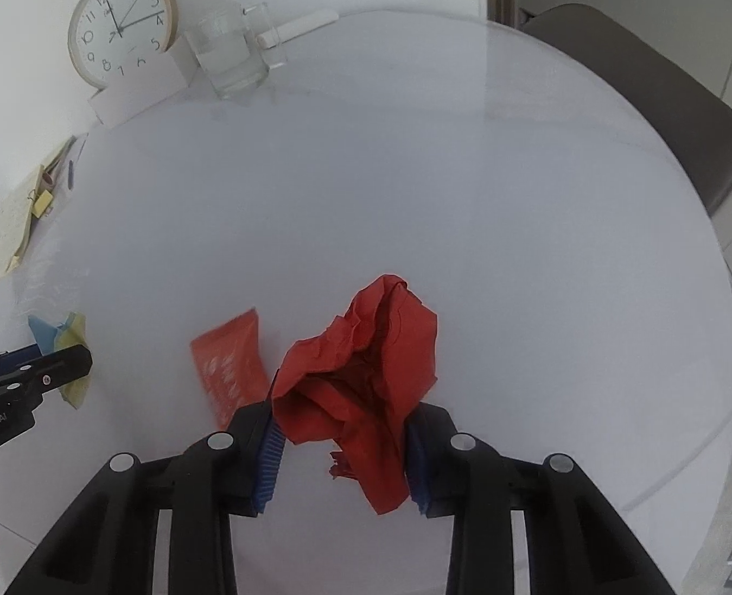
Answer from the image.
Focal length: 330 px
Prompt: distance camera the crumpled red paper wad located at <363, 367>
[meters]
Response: 0.108 m.

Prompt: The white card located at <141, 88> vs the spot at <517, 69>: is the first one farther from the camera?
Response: Yep.

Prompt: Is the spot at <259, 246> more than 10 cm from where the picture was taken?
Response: Yep.

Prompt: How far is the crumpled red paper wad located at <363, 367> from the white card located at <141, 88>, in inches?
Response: 24.4 in.

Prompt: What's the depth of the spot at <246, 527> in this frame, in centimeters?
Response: 15.3 cm.

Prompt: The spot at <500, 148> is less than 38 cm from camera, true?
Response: Yep.

